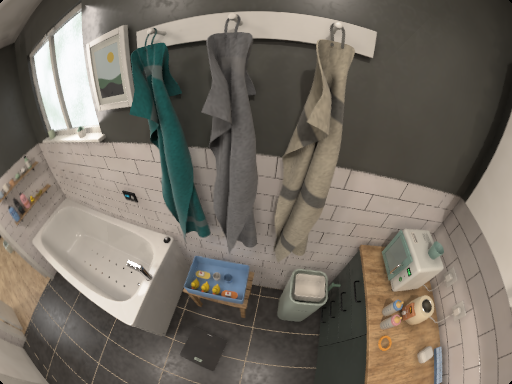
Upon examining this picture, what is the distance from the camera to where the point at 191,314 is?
1325 mm

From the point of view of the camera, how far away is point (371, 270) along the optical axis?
0.816 m

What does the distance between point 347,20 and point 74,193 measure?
2409 mm

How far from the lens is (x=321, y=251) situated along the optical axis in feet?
3.485

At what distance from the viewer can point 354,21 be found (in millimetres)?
349

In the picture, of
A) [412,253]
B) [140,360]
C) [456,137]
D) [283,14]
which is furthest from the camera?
[140,360]

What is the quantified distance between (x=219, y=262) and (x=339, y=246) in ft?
2.557

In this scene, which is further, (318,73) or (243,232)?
(243,232)

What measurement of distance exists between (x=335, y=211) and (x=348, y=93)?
1.729 ft

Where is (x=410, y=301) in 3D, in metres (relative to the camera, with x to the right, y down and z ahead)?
(0.803, 0.569, 0.648)

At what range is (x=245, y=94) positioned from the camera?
472 millimetres

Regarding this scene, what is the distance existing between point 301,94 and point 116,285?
1.991 meters

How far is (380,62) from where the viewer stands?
0.409 meters

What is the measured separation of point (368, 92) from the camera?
0.486 meters

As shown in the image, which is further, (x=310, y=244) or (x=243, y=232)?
(x=310, y=244)

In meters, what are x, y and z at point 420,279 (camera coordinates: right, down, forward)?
(0.778, 0.414, 0.601)

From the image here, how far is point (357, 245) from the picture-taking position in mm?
972

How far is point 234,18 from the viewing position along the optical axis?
0.343 m

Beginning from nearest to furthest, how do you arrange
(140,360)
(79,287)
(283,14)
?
(283,14) < (79,287) < (140,360)

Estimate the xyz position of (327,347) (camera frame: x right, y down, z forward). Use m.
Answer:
(0.484, 1.053, 0.933)

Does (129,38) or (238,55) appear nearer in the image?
(238,55)

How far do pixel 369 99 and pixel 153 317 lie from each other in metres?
1.681

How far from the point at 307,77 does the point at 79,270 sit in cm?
246.3
